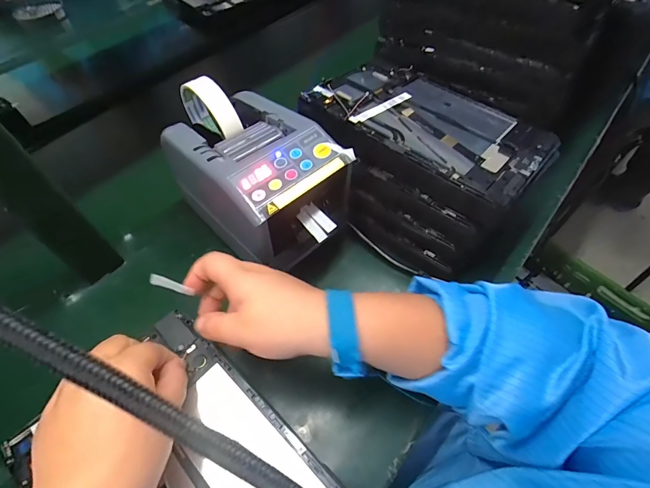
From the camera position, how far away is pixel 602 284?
0.943 metres

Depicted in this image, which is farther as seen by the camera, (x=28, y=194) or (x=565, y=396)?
(x=28, y=194)

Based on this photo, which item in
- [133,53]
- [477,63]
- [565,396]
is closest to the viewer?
[565,396]

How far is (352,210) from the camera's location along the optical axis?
39.2 cm

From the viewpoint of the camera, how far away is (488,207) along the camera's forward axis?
0.303 meters

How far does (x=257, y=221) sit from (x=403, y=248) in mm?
173

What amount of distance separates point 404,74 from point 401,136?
128mm

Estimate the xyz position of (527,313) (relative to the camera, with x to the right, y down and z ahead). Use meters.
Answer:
(0.142, 0.048, 0.244)

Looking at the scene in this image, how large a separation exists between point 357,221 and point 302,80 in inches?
11.70

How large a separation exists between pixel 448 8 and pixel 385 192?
0.800ft

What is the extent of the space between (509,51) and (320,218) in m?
0.305

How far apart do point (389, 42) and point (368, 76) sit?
85 mm

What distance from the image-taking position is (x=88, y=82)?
1.126 m

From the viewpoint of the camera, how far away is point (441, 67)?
447mm

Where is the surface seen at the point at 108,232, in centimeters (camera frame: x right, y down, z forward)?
(-25.5, -1.4, 41.1)

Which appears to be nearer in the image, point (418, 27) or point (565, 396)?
point (565, 396)

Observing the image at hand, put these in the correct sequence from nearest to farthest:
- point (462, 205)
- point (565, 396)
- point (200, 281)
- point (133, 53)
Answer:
1. point (565, 396)
2. point (200, 281)
3. point (462, 205)
4. point (133, 53)

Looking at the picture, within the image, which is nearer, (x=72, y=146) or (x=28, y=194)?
(x=28, y=194)

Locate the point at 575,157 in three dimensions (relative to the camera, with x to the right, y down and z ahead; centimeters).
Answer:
(36.7, -12.6, 51.2)

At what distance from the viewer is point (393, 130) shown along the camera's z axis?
35.4 centimetres

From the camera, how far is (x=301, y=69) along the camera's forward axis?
0.571 meters

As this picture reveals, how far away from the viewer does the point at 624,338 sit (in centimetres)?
22.7

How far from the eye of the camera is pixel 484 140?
0.357 metres
